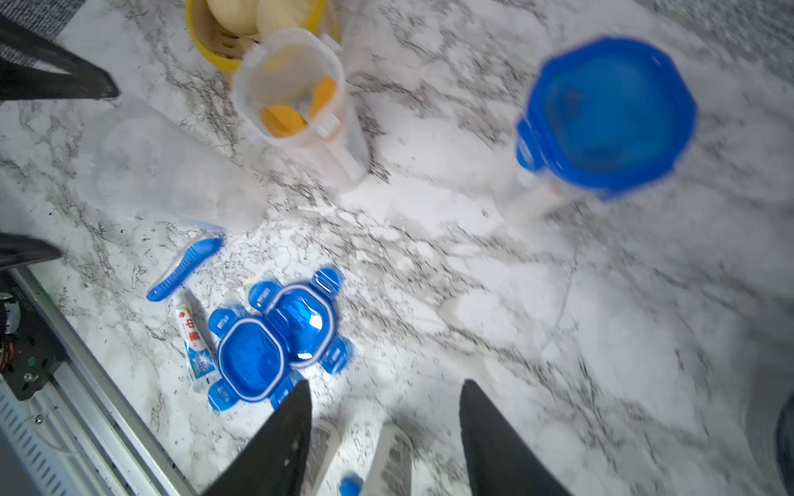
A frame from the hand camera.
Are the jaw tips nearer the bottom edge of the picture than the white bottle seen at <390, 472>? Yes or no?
no
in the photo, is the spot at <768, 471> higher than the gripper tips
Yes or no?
no
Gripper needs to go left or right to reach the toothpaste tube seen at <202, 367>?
left
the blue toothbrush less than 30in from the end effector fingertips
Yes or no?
yes
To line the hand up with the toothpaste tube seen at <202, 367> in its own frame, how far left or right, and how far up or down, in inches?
left: 8.1in; down: 6.6in
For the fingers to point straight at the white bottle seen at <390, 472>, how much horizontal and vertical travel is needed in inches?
right: 0.1in; down: 6.2in
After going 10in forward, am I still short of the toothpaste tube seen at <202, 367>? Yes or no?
no
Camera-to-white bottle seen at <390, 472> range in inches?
8.5in
